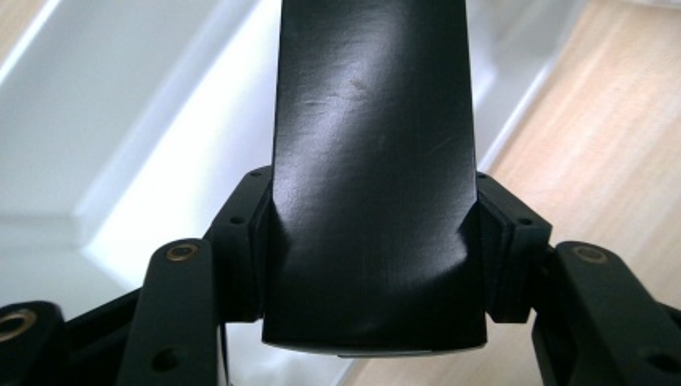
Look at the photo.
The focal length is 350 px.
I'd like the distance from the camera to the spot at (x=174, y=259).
approximately 0.070 metres
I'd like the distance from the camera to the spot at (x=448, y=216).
approximately 0.091 metres
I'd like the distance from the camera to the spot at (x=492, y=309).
approximately 0.085 metres
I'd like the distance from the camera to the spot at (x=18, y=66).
approximately 0.162 metres
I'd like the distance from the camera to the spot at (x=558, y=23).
approximately 0.214 metres
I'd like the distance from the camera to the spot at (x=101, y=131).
approximately 0.216 metres
